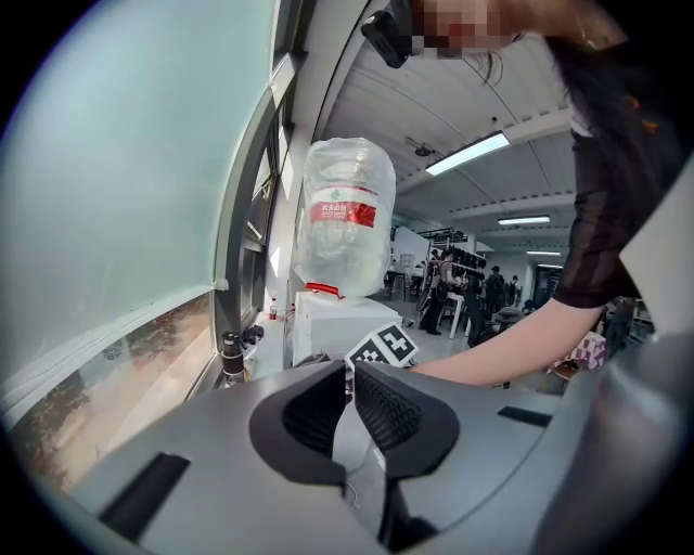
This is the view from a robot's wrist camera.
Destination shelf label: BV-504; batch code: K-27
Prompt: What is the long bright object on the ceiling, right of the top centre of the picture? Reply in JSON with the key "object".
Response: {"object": "ceiling light"}

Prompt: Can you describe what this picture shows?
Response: A fisheye view over a gripper's black jaws shows a large plastic-wrapped water bottle on a white dispenser by a window, with a person's arm reaching in from the right and several people in a big room behind.

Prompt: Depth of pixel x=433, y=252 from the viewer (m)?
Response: 3.56 metres

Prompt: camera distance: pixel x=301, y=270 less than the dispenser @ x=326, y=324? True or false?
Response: false

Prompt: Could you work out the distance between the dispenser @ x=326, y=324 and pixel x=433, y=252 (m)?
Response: 3.85 metres

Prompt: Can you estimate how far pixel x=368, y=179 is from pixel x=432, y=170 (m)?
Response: 2.28 metres

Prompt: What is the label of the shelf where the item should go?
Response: BV-504

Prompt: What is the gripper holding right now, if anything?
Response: Nothing, its jaws look empty

